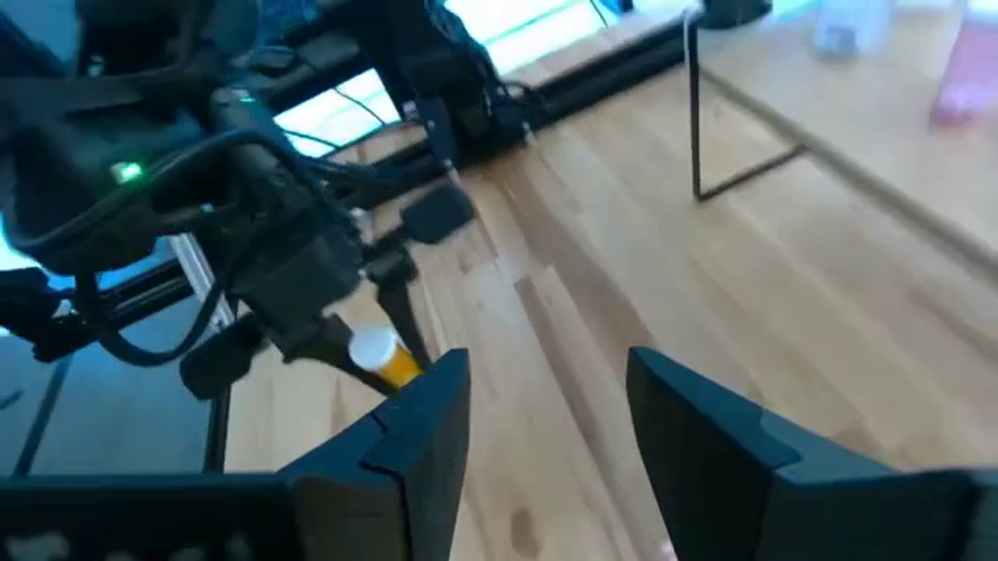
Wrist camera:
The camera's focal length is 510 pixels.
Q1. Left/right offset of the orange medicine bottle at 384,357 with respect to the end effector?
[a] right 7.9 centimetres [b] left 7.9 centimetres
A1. [b]

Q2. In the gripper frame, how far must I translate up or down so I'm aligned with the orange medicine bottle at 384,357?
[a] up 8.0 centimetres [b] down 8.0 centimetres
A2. [b]

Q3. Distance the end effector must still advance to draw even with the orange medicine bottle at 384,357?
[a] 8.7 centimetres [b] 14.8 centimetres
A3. [b]

